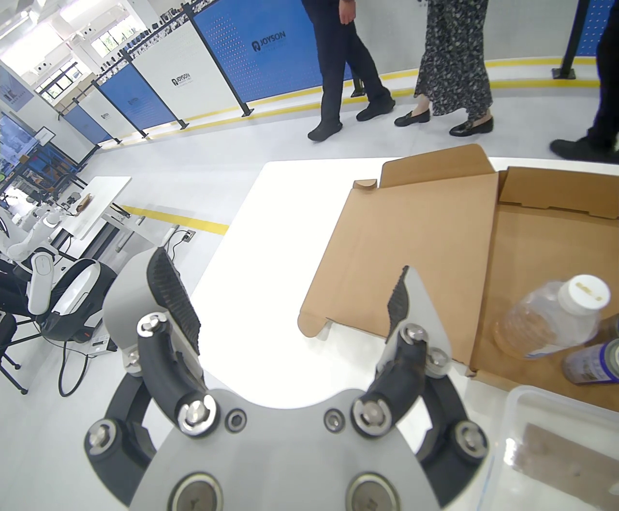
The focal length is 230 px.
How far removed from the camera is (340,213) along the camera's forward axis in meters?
0.53

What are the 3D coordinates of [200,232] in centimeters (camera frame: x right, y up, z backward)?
(-80.4, 21.7, -201.6)

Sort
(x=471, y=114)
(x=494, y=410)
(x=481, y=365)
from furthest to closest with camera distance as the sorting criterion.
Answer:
(x=471, y=114), (x=481, y=365), (x=494, y=410)

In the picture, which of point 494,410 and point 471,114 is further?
point 471,114

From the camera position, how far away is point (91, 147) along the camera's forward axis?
5024mm

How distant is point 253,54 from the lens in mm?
2257

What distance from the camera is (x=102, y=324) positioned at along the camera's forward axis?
1906mm

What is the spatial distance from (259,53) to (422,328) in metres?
3.00

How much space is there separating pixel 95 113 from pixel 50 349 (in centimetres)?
447.5

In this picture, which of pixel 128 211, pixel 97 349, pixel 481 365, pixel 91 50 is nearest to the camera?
pixel 481 365

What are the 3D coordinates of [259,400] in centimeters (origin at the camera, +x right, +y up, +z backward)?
(-6.1, -25.8, -41.3)

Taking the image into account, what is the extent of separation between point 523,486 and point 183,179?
3.13 metres

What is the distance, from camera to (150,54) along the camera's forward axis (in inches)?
106.11

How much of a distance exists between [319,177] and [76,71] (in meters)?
6.14

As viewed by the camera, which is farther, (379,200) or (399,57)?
(399,57)

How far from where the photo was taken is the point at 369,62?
1574mm

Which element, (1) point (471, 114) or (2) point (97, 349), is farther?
(2) point (97, 349)

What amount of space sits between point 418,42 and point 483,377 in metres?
2.33

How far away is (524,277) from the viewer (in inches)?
12.95

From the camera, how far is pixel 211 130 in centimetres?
301.6

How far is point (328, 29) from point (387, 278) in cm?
170.2

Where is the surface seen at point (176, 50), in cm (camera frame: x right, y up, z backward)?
(-135.0, 241.4, -252.2)

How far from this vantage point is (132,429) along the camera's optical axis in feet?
0.22
